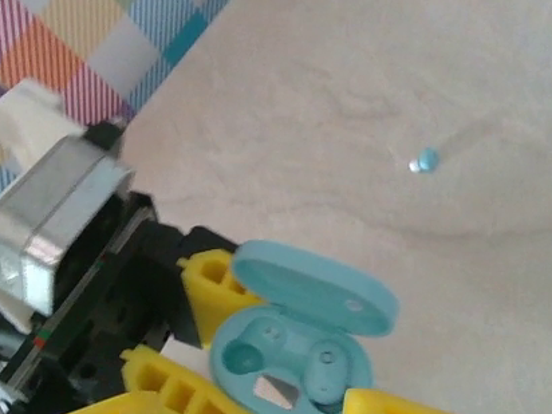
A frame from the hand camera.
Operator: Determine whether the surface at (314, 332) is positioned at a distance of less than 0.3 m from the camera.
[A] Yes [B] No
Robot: A
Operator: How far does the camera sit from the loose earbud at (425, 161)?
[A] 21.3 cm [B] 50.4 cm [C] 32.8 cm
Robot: B
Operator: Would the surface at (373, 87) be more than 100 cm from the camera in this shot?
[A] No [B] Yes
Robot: A
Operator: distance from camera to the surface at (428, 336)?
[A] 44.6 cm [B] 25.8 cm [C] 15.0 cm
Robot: A
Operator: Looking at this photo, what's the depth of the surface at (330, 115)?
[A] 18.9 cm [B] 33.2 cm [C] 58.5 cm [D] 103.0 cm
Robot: C
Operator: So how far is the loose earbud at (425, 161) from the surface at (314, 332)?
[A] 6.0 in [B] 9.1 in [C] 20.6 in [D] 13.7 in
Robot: D
